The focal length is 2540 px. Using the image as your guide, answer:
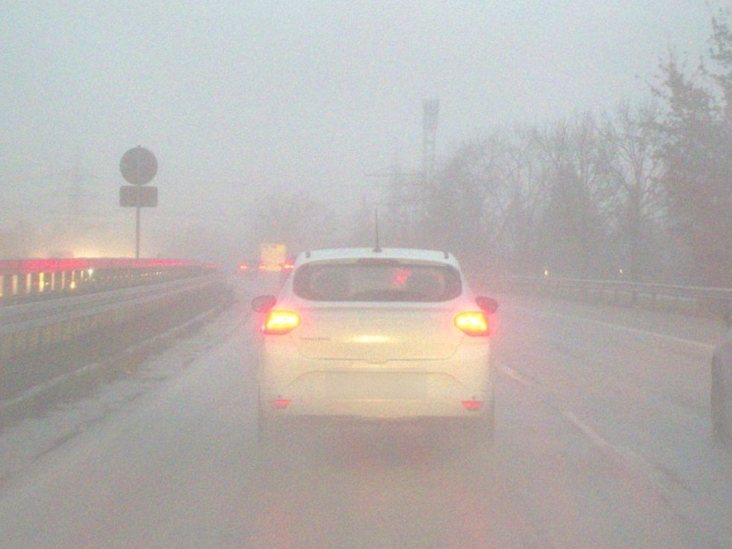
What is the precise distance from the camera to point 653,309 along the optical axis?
18.1m

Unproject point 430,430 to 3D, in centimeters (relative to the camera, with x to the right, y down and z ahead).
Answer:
(43, 104, 1710)

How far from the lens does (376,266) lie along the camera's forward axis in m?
17.4

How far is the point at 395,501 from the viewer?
17034 millimetres

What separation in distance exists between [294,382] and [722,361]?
3.14m

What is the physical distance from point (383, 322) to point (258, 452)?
1205 mm

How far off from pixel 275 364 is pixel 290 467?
70 centimetres

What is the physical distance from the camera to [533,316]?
1717cm

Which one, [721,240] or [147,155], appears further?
[147,155]

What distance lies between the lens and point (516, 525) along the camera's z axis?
17.1m

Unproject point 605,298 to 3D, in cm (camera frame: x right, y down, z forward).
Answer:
(161, 16, 1705)

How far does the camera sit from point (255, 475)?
1696 centimetres

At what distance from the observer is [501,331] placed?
17226mm

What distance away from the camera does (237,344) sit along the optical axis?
17138 mm

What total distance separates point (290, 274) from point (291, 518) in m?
1.63

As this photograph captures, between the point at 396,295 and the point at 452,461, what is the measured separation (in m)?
1.17

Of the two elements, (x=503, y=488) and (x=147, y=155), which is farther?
(x=147, y=155)

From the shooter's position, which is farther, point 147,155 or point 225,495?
point 147,155

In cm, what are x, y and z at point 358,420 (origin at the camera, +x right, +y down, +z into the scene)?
(-5, 98, 1706)

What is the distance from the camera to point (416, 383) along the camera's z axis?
55.9ft

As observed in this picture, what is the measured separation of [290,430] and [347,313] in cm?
88
